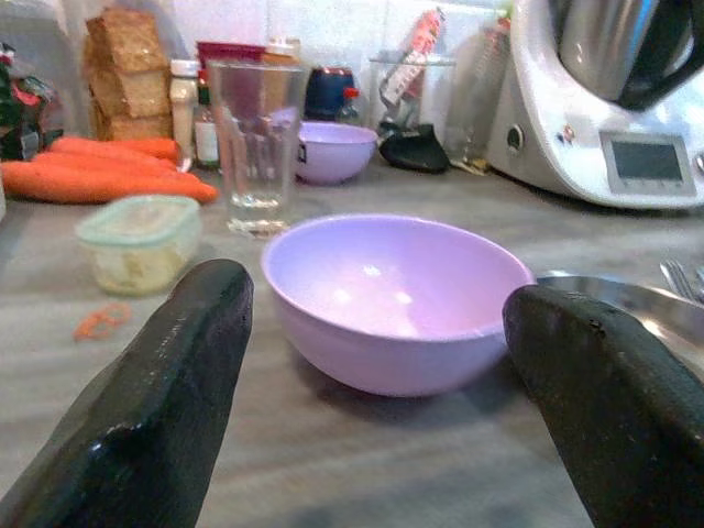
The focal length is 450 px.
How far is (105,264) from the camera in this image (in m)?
0.286

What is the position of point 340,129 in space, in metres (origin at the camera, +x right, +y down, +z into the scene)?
(-0.023, -0.189, 0.635)

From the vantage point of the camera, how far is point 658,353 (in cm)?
6.6

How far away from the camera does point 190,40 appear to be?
0.656m

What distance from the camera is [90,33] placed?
0.539 m

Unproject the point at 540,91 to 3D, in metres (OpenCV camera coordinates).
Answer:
(0.234, -0.215, 0.563)

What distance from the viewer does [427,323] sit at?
272mm

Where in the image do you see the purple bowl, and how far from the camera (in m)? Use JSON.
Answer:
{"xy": [396, 298], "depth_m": 0.286}

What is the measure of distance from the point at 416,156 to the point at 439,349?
52.8cm

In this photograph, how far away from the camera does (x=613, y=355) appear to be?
0.068 meters

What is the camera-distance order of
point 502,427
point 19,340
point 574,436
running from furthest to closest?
point 19,340 > point 502,427 > point 574,436

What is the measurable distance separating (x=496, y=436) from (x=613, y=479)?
15.7 centimetres

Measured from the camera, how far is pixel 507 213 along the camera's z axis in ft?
1.737

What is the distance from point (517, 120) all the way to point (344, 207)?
282 millimetres

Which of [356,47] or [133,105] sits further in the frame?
[356,47]

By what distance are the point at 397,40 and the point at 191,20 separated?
31.9cm

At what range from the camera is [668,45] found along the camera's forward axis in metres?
0.518
